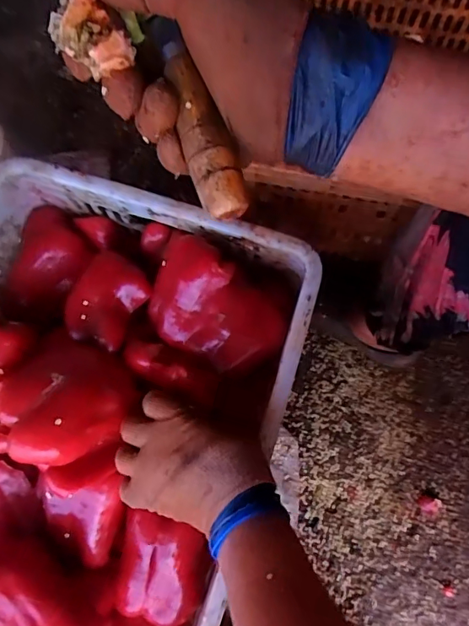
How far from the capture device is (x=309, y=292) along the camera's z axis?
0.480 m

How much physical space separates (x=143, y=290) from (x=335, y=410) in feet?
1.200

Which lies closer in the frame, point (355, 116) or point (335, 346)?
point (355, 116)

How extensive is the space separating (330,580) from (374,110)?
0.649m

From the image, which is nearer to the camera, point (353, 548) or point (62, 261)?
point (62, 261)

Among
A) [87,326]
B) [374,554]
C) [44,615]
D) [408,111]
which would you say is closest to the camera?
[408,111]

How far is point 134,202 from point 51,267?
141 mm

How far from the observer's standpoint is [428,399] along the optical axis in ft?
2.403

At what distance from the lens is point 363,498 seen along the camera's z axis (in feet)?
2.278

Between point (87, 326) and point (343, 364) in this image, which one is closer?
point (87, 326)

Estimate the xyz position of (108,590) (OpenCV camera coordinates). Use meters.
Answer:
(-0.125, 0.274, 0.471)

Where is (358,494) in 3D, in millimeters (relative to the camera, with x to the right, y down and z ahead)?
(182, 268, 697)

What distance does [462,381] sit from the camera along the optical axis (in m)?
0.735

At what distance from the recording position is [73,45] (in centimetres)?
25.1

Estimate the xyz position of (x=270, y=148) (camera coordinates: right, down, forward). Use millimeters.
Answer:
(19, -86, 260)

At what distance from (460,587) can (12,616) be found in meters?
0.584

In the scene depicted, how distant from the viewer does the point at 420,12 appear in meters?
0.692

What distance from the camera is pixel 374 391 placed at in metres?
0.735

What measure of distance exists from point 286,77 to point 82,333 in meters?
0.370

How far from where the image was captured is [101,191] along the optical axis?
0.508 m

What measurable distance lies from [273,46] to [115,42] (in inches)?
3.20

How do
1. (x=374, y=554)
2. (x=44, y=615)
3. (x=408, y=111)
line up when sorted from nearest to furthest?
1. (x=408, y=111)
2. (x=44, y=615)
3. (x=374, y=554)

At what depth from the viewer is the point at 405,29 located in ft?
2.347
